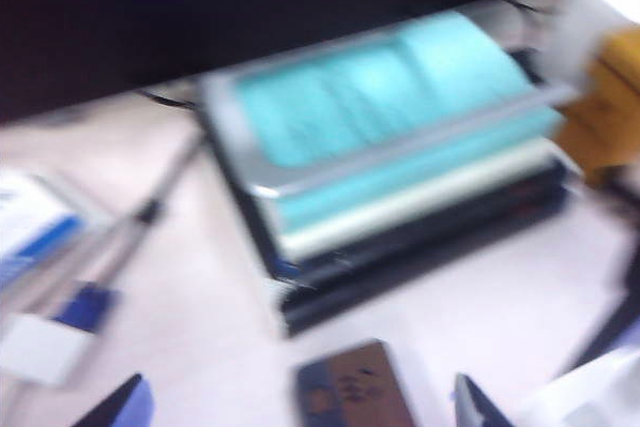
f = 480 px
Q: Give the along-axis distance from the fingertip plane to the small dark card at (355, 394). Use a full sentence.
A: The forward distance from the fingertips along the gripper's pointing direction to the small dark card at (355, 394) is 154 millimetres.
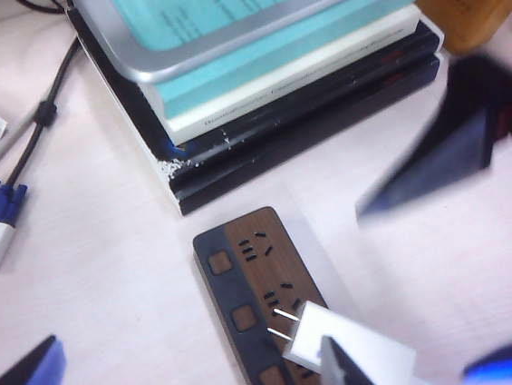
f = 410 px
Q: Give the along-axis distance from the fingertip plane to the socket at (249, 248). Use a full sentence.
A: The forward distance from the fingertips along the gripper's pointing direction to the socket at (249, 248) is 178 millimetres.
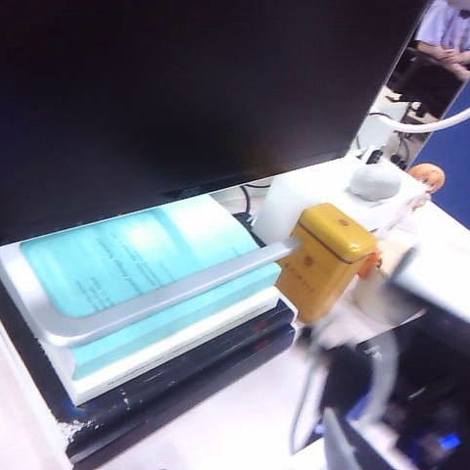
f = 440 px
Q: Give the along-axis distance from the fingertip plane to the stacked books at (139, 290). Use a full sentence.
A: The forward distance from the fingertips along the gripper's pointing direction to the stacked books at (139, 290) is 271 millimetres.
